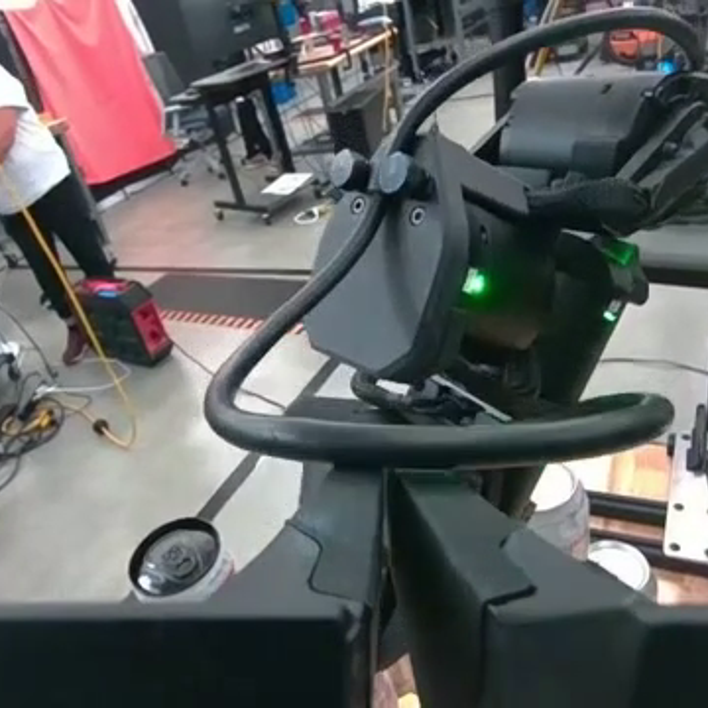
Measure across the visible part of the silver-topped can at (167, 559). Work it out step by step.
Actual span: about 6.0 cm
Endpoints: (130, 559), (231, 559)
Span in pixels = 231 - 130 = 101 px
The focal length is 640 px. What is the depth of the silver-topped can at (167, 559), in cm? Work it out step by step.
Distance from the camera = focal length * actual span / span in pixels = 640 * 6.0 / 101 = 38.0 cm
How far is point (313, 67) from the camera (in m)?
4.377
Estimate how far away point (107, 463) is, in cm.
250.2
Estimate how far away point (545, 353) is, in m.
0.243
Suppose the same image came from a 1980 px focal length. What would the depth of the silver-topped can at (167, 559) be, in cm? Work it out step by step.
Distance from the camera = focal length * actual span / span in pixels = 1980 * 6.0 / 101 = 117.6 cm
